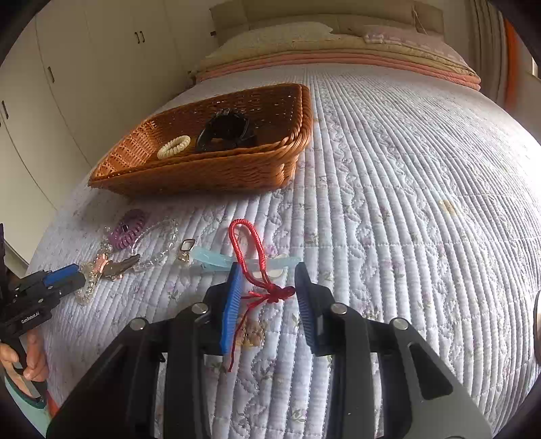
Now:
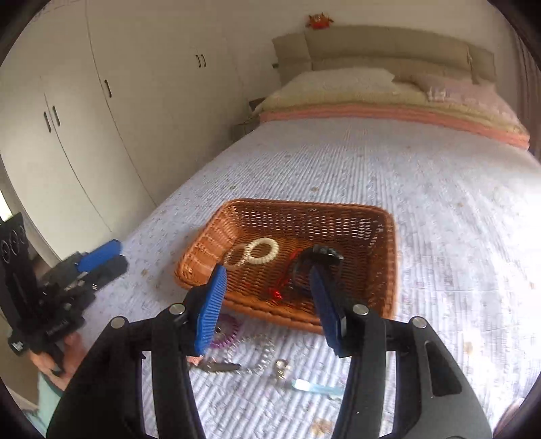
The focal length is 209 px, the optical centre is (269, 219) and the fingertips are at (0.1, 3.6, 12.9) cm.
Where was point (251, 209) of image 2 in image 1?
[167, 119]
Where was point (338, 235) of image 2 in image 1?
[252, 116]
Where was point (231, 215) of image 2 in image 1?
[150, 130]
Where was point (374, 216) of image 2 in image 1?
[287, 91]
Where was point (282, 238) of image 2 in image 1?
[197, 134]
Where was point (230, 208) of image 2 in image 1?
[148, 124]
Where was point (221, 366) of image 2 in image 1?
[124, 264]
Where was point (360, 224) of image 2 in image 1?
[274, 102]
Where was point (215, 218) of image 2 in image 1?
[132, 132]
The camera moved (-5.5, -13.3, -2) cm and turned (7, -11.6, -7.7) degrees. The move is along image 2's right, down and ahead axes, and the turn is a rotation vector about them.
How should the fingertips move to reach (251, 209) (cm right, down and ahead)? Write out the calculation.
In image 1: (167, 119)
Lens distortion: too large to triangulate
Depth ≈ 36.6 cm
Right of the camera ≈ -3.3 cm
Down from the camera ≈ -1.9 cm
From the fingertips = (right, down, depth) − fingertips = (-3.3, -1.9, 36.6) − (0.1, 3.6, 12.9) = (-3.4, -5.5, 23.7) cm
Would the fingertips close on that exact spot? no
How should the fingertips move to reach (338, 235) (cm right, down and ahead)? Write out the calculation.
In image 1: (252, 116)
Lens distortion: too large to triangulate
Depth ≈ 31.1 cm
Right of the camera ≈ 10.7 cm
Down from the camera ≈ 2.4 cm
From the fingertips = (right, down, depth) − fingertips = (10.7, 2.4, 31.1) − (0.1, 3.6, 12.9) = (10.6, -1.2, 18.2) cm
Would the fingertips close on that exact spot? no
